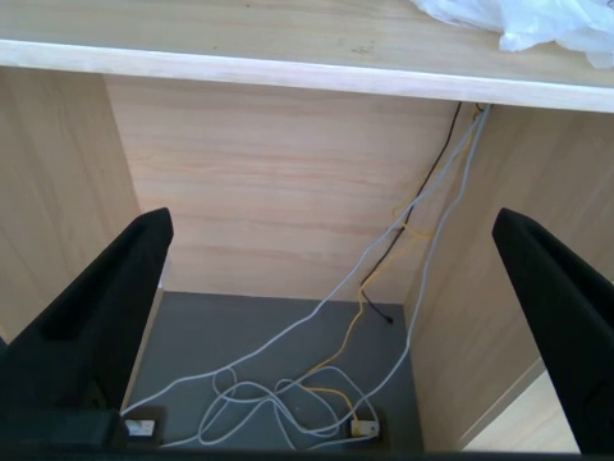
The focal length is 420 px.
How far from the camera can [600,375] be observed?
86 millimetres

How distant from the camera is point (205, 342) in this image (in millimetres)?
1192

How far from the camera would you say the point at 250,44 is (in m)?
0.311

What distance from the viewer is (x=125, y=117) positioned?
2.912ft

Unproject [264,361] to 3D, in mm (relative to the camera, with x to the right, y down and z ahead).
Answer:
(-117, 361, 1164)

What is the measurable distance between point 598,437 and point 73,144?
0.826 m

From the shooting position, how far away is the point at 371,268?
1.190 metres

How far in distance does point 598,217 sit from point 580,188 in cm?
5.3

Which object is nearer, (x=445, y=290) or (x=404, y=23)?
(x=404, y=23)

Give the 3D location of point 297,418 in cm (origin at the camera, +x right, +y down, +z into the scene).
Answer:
(-2.4, 47.8, 107.5)

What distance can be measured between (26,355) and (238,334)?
46.27 inches

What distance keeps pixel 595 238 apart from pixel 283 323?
87.0 cm

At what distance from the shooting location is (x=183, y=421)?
1.056 m

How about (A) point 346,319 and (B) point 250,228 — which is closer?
(B) point 250,228

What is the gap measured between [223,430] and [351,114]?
2.653ft

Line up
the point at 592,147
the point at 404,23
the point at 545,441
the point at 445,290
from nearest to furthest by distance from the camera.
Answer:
1. the point at 404,23
2. the point at 592,147
3. the point at 545,441
4. the point at 445,290

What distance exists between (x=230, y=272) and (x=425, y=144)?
0.641m

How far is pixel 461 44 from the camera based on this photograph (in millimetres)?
336

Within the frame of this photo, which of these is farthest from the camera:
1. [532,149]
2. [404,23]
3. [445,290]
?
[445,290]

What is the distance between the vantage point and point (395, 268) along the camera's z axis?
118.0cm

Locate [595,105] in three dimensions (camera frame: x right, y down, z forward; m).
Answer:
(0.202, -0.087, 0.300)

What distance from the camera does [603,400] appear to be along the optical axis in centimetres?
8.6

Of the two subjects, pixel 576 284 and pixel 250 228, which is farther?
pixel 250 228
